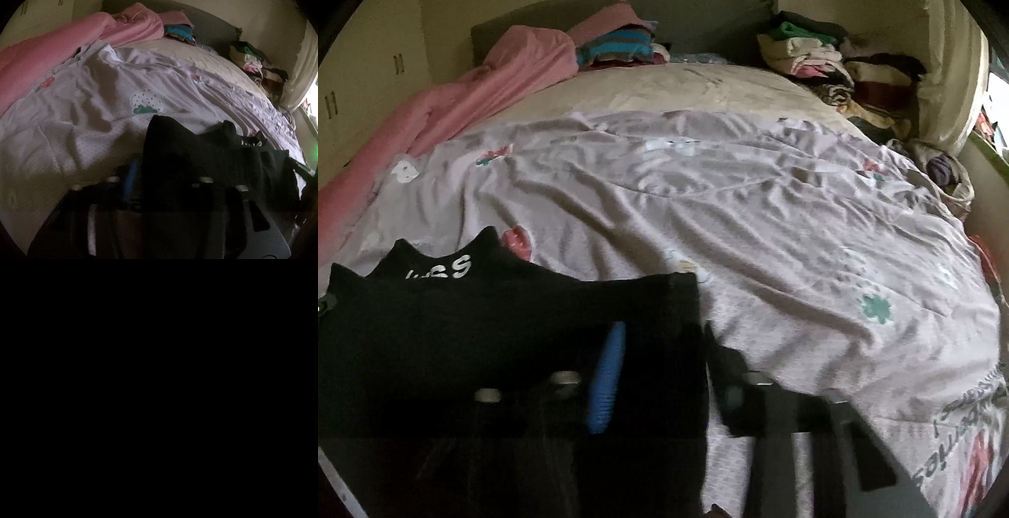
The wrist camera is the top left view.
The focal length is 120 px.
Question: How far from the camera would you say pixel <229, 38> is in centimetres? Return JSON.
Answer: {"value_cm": 123.8}

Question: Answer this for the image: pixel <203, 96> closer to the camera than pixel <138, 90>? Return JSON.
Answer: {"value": false}

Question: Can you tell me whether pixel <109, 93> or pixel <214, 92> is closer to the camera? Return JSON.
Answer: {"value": "pixel <109, 93>"}

